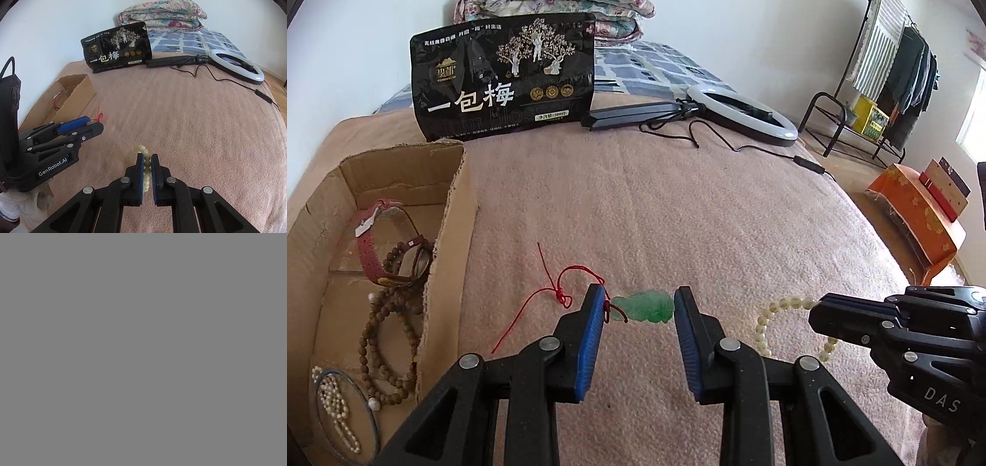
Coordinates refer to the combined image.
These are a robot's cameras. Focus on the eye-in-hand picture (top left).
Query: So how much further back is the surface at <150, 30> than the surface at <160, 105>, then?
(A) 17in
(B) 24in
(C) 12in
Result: B
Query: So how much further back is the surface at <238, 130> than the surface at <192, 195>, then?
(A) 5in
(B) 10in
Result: A
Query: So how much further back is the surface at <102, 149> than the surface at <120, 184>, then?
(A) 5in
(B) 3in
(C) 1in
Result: A
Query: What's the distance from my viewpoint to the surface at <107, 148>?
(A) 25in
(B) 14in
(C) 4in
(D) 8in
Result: D
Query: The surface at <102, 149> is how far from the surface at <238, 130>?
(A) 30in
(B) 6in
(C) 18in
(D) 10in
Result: D
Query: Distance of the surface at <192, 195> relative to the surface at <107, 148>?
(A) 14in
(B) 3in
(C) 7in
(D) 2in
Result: C
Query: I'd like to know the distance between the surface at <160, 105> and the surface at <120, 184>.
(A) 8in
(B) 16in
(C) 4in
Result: A
